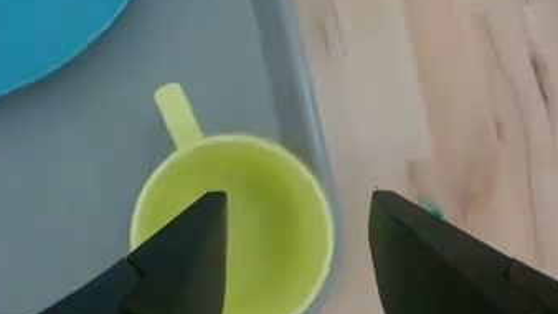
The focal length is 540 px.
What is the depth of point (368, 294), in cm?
32.2
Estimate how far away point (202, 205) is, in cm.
9.8
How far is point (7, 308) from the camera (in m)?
0.30
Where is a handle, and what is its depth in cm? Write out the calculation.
Position in the image: (174, 106)
Edge pixels: (165, 85), (190, 144)
Apparent size = sqrt((190 - 165)^2 + (144 - 85)^2) = 64 px
Actual size: about 3.0 cm
Depth = focal length * actual size / apparent size = 540 * 3.0 / 64 = 25.3 cm
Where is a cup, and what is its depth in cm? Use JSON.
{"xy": [281, 220], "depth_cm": 29.2}
